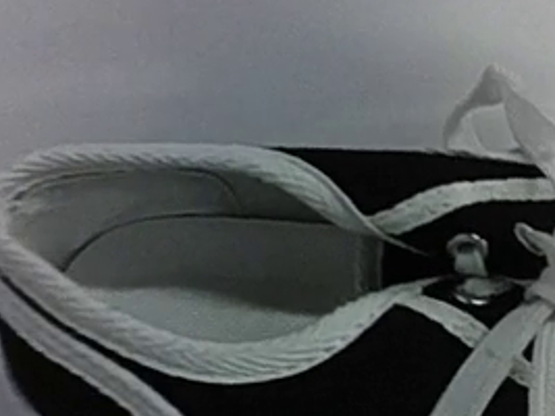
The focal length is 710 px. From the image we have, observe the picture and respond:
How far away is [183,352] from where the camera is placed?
4.89 inches

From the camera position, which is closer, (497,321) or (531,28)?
(497,321)

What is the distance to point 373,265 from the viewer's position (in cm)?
16.4

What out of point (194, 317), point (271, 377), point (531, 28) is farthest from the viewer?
point (531, 28)

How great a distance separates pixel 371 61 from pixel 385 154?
0.114 meters

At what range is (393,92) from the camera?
25.0cm

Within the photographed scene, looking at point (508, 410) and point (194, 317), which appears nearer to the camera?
point (508, 410)

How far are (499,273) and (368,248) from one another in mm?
33

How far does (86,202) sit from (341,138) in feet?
0.367

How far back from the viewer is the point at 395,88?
9.91 inches

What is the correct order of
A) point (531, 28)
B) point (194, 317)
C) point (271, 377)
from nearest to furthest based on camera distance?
point (271, 377) < point (194, 317) < point (531, 28)

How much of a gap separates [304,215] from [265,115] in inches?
3.52

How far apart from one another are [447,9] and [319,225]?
0.475 ft

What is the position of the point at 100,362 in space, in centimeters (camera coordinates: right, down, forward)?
(-3.3, 2.8, 12.8)

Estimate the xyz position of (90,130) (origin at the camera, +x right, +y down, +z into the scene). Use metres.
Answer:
(-0.069, -0.029, 0.254)

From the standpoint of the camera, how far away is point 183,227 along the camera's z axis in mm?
176

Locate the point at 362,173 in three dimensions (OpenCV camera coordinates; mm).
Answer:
(18, -7, 150)

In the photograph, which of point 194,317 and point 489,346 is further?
point 194,317

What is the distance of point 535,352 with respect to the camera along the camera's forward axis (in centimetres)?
12.9

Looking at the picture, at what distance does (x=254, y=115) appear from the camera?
0.819 ft

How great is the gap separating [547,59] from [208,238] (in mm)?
158

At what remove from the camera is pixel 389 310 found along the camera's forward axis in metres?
0.137

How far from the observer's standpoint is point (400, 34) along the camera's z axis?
0.876 feet
